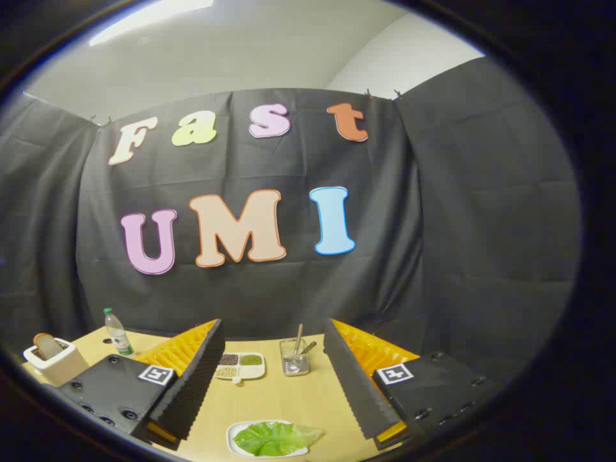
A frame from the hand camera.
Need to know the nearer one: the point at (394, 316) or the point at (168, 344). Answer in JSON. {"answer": "point at (168, 344)"}
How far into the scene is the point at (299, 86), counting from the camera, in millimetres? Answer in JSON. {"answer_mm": 1066}
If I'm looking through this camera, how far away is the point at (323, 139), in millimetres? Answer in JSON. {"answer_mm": 801}
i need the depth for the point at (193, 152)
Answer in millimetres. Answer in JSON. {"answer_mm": 733}
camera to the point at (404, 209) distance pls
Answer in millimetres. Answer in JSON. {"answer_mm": 828}
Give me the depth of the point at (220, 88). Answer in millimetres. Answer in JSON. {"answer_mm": 833}
